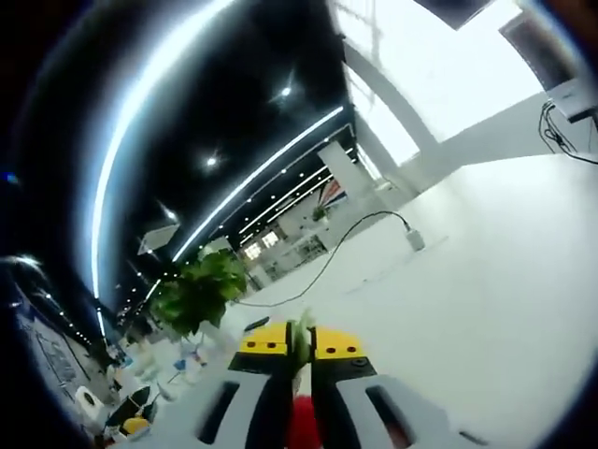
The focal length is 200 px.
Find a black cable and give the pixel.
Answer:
(334, 252)

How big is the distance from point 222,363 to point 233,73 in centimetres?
265.1

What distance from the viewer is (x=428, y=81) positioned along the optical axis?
3.385 ft

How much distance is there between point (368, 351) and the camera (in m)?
0.24

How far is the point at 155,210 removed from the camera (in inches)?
111.16

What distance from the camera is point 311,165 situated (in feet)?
18.02

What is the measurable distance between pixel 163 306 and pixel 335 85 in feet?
12.75

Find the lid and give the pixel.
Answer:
(301, 329)

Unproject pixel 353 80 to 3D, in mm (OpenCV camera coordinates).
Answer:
(700, -2469, 2499)

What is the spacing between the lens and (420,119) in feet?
5.32

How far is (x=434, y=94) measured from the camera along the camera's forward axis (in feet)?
3.59

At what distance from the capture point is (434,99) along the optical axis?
1140 millimetres

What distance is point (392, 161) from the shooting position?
3.81 m

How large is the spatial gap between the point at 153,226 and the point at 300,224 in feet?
12.01

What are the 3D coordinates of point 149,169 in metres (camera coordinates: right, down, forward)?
(-2.330, -0.887, 2.028)

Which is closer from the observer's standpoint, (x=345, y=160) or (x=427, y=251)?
(x=427, y=251)

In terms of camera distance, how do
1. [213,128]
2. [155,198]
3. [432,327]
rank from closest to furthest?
1. [432,327]
2. [213,128]
3. [155,198]

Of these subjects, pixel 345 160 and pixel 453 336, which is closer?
pixel 453 336

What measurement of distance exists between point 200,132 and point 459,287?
3.06 metres

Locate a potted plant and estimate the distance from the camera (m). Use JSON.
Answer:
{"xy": [202, 289], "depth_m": 0.502}
